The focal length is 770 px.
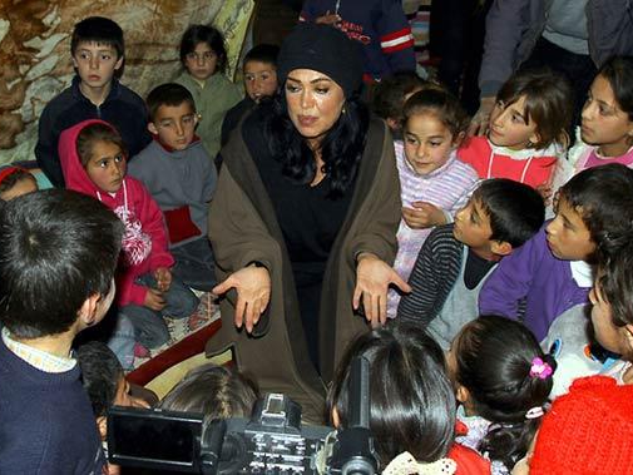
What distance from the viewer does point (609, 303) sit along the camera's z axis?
2074 millimetres

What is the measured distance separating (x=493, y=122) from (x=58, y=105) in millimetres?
2222

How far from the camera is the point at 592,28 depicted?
164 inches

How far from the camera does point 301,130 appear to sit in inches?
107

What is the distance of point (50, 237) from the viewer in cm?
181

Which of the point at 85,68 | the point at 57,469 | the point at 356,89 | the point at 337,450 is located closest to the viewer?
the point at 337,450

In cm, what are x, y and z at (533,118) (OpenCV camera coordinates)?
(98, -54, 351)

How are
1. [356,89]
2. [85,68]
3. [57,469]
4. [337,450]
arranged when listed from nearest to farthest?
[337,450]
[57,469]
[356,89]
[85,68]

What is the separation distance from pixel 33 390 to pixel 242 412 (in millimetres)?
597

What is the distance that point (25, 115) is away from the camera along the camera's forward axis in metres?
4.37

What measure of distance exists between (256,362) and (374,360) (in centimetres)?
106

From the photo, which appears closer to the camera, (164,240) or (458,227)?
(458,227)

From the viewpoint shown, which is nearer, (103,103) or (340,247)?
(340,247)

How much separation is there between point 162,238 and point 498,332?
6.89ft

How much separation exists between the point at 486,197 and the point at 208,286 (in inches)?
69.8

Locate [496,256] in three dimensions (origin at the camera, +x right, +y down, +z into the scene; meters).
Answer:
(0.71, 0.07, 3.05)

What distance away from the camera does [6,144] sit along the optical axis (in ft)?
14.2

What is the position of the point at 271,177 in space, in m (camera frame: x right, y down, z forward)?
(-0.16, -0.22, 2.81)

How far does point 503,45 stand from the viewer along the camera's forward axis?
435cm

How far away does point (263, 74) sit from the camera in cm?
477

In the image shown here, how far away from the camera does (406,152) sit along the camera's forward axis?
3412 millimetres

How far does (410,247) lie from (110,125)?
162 cm

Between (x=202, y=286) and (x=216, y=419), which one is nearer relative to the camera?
(x=216, y=419)
